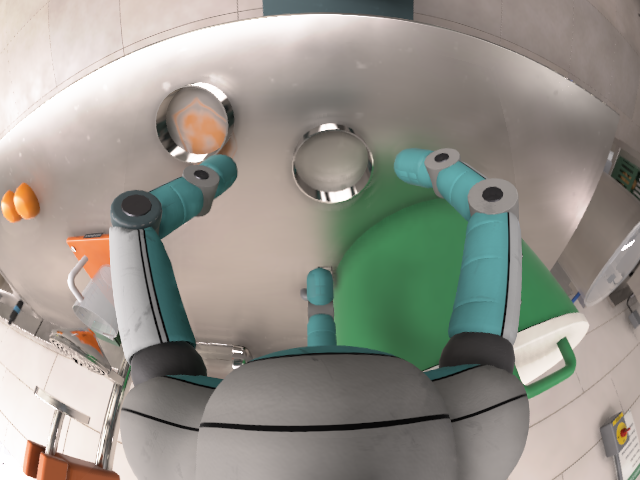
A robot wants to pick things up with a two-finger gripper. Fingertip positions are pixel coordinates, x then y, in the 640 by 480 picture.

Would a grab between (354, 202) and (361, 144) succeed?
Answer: No

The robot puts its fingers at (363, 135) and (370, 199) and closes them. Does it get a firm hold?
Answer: No

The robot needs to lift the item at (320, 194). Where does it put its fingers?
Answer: [[332, 209], [333, 177]]

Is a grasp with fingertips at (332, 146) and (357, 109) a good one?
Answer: Yes

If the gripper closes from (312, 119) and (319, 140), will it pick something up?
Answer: Yes

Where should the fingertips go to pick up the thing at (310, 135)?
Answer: [[323, 114], [327, 137]]

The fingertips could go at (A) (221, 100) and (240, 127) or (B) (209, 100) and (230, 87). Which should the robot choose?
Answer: B

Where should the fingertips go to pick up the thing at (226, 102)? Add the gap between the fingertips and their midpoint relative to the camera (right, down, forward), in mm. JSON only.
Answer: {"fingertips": [[217, 110], [239, 99]], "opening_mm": 26, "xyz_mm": [-91, -134, 215]}

